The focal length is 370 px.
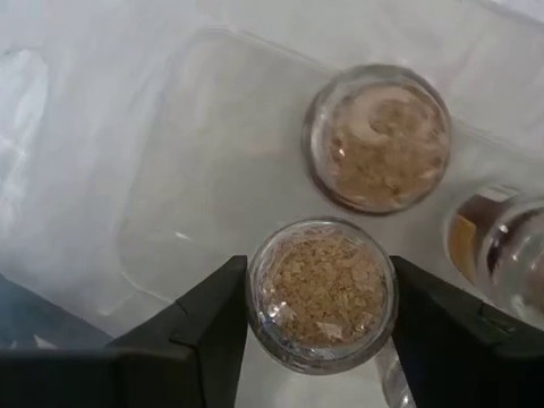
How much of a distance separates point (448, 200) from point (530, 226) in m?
0.06

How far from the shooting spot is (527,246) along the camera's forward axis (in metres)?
0.09

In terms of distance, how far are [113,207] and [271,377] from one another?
0.374ft

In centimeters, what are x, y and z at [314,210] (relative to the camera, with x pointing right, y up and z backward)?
(1.9, -0.3, -16.4)

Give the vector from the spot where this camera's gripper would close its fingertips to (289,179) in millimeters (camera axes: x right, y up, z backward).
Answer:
(-6, 31, -53)

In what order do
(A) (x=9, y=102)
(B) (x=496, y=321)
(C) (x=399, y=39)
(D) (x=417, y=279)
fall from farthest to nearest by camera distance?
(A) (x=9, y=102)
(C) (x=399, y=39)
(D) (x=417, y=279)
(B) (x=496, y=321)

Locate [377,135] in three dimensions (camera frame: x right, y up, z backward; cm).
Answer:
(3.2, 2.1, -11.1)

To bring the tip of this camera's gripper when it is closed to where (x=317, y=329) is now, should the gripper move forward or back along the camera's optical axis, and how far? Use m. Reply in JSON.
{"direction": "back", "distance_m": 0.028}

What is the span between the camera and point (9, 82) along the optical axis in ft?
0.54

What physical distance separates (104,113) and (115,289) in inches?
3.33

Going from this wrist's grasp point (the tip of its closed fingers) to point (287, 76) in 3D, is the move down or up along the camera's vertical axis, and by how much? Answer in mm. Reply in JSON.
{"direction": "up", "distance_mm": 73}

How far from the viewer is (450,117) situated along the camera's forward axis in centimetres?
14.8

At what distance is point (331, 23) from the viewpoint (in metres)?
0.15

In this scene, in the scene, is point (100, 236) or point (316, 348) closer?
point (316, 348)

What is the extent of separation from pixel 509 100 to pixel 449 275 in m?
0.08

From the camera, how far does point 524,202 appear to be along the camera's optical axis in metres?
0.11

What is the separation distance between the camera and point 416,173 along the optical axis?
0.11 meters

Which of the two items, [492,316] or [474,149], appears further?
[474,149]

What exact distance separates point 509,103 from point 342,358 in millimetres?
128

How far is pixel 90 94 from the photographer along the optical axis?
163mm

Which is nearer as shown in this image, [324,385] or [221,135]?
[221,135]

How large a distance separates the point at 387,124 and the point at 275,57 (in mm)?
63

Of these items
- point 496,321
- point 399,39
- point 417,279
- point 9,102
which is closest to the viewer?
point 496,321

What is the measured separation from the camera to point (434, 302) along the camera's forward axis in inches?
2.92

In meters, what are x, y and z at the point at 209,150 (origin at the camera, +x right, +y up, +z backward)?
(-0.027, 0.024, -0.163)

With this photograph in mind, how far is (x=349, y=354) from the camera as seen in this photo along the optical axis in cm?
8.0

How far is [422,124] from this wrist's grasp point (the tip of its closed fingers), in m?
0.06
